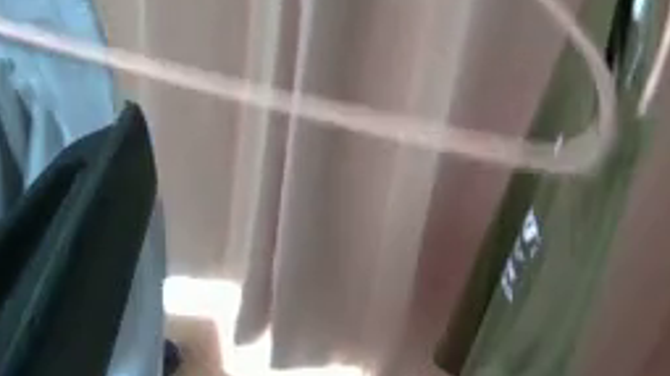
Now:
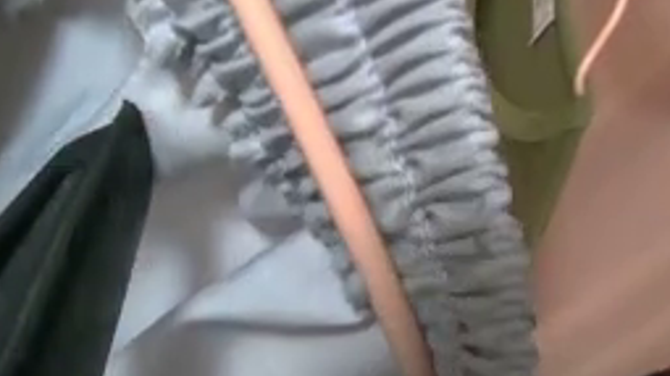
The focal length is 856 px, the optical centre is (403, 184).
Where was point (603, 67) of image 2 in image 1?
out of view
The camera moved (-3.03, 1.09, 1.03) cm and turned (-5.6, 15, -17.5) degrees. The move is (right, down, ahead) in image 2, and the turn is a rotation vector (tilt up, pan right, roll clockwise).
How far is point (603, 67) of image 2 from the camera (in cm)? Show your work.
In image 1: out of view, so can't triangulate
Depth ≈ 73.6 cm
